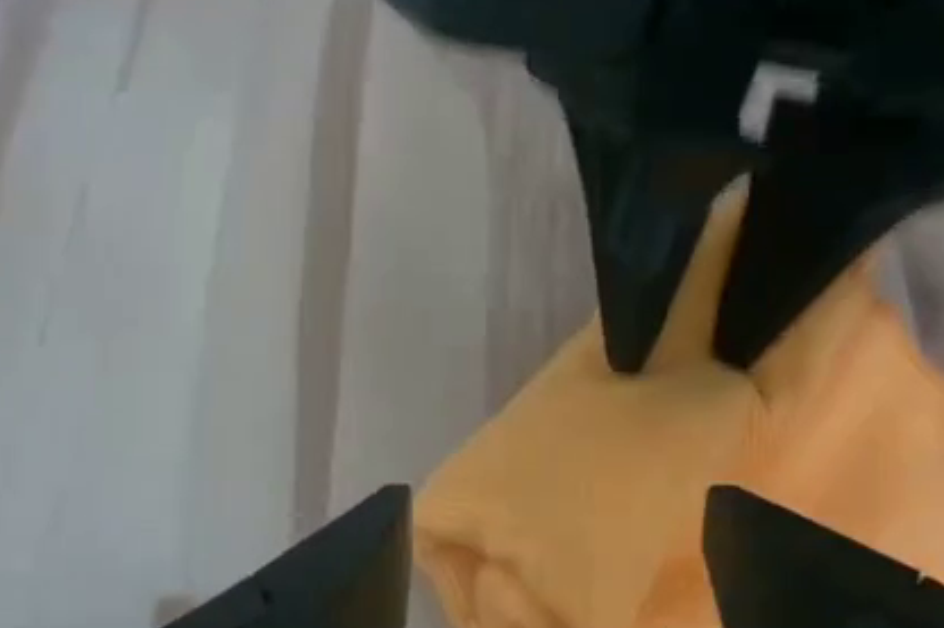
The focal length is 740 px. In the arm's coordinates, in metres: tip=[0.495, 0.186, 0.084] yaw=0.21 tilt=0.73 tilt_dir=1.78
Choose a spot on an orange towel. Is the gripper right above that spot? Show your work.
Orange towel: at (559, 513)
Spot straight below the gripper: (525, 577)
Error right in the image ≈ 0.010 m
Error up in the image ≈ 0.016 m
Image right, in the arm's axes = (cos(yaw), sin(yaw)) = (cos(0.21), sin(0.21)) = (0.978, 0.208)
Image up, in the arm's axes = (-sin(yaw), cos(yaw)) = (-0.208, 0.978)
Move = error right * image right + error up * image up = 0.010 * (0.978, 0.208) + 0.016 * (-0.208, 0.978) = (0.006, 0.018) m
Target = tip + move = (0.495, 0.186) + (0.006, 0.018) = (0.501, 0.204) m
Length of the move = sqrt(0.006^2 + 0.018^2) = 0.019 m
Lined up (within 0.02 m)? 0.019 < 0.02, so yes
